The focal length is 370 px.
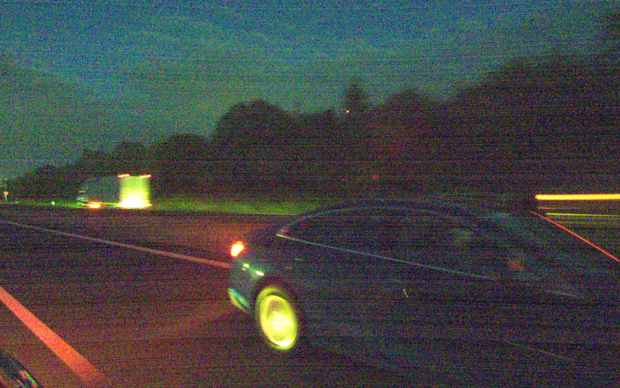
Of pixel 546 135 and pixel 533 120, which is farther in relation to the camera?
pixel 533 120

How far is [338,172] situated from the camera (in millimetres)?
36893

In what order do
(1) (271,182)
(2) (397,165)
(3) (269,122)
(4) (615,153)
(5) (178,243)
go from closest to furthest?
(5) (178,243)
(4) (615,153)
(2) (397,165)
(1) (271,182)
(3) (269,122)

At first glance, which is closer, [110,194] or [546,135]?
[546,135]

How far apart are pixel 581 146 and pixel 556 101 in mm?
3284

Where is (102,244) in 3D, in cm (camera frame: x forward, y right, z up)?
(1209, -681, -159)

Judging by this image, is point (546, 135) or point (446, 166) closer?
point (546, 135)

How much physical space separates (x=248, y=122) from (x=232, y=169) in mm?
10631

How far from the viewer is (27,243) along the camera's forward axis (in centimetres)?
1282

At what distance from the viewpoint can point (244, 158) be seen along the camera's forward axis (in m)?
49.9

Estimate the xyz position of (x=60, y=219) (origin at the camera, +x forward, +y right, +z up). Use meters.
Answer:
(20.82, -14.09, -1.41)

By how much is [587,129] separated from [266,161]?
31340 mm

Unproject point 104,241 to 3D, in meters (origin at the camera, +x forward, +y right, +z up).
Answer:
(13.01, -7.24, -1.61)

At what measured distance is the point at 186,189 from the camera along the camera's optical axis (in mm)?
58280

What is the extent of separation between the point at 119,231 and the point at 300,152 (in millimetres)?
28526

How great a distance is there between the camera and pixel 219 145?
60.9 m

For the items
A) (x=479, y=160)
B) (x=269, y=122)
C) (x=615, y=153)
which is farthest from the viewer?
(x=269, y=122)

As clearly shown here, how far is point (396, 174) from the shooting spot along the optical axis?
109ft

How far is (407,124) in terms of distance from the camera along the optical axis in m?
34.6

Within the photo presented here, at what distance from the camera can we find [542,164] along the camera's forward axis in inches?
1050

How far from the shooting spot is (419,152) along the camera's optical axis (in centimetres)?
3053

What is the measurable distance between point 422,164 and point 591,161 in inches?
445

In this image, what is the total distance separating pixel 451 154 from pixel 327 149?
1429 centimetres
